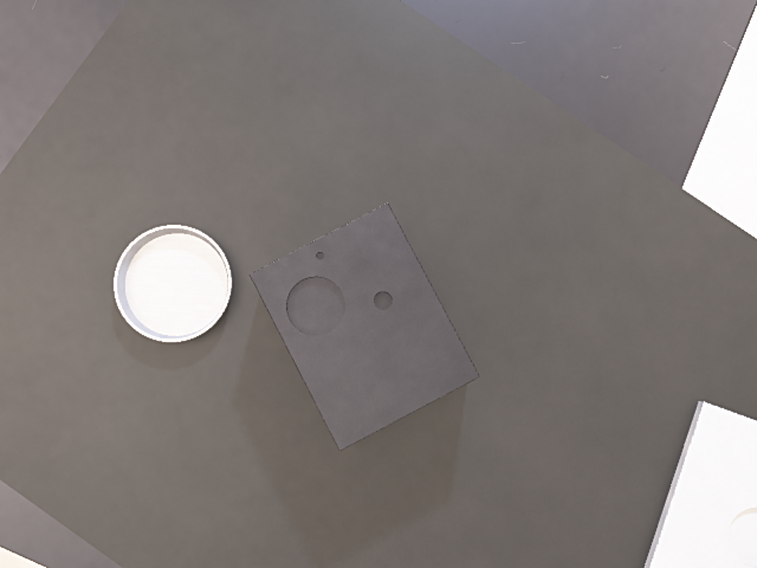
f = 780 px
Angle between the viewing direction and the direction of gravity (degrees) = 5
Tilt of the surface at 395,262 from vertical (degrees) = 90
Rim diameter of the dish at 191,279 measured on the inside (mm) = 72
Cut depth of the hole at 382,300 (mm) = 7
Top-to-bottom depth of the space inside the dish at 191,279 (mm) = 10
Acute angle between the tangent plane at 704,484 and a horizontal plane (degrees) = 0
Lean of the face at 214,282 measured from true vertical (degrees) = 90
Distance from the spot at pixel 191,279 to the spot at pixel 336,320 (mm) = 113
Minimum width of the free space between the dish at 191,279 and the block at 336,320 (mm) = 18
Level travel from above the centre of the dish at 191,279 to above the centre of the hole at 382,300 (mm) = 135
